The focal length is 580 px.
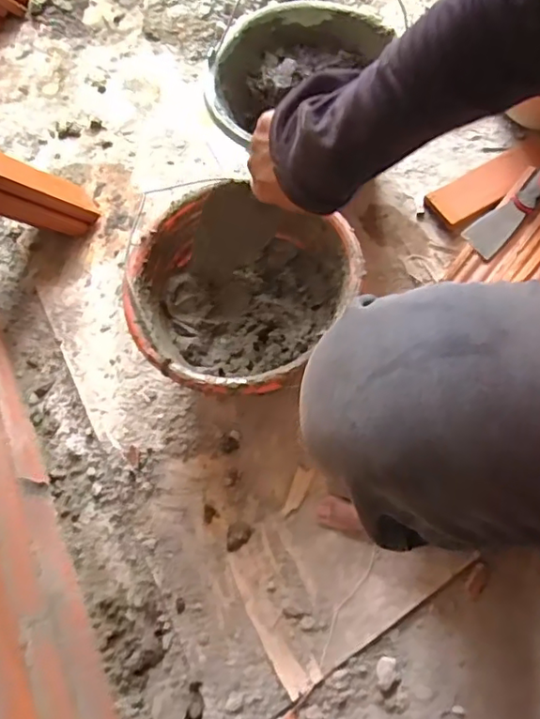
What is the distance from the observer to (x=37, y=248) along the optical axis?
0.834 metres

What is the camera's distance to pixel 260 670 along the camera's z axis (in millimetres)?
627

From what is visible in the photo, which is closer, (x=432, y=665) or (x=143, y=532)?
(x=432, y=665)

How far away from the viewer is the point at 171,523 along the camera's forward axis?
69.0cm

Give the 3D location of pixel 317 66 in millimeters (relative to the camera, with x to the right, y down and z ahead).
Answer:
(65, -406, 746)

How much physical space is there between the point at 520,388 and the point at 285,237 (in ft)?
1.548

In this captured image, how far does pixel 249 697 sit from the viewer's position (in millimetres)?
620

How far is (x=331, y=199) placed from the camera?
459mm

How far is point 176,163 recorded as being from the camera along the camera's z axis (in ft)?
2.841

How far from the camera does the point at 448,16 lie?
0.329 meters

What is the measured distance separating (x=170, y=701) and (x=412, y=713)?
229mm

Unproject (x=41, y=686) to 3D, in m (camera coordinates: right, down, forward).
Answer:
(-0.167, 0.239, 0.523)

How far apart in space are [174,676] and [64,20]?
1.012m

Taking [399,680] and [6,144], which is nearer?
[399,680]

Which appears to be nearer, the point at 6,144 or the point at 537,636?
the point at 537,636

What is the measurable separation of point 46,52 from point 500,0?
907 mm

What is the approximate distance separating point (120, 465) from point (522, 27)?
0.600 metres

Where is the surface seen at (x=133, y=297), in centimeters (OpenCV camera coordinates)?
(-13.6, -6.9, 61.7)

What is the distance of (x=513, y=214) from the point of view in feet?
2.422

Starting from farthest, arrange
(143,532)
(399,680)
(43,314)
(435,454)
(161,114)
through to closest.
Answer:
1. (161,114)
2. (43,314)
3. (143,532)
4. (399,680)
5. (435,454)

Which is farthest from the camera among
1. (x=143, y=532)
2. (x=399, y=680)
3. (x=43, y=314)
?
(x=43, y=314)

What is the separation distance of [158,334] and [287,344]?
14.1 cm

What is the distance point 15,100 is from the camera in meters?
0.940
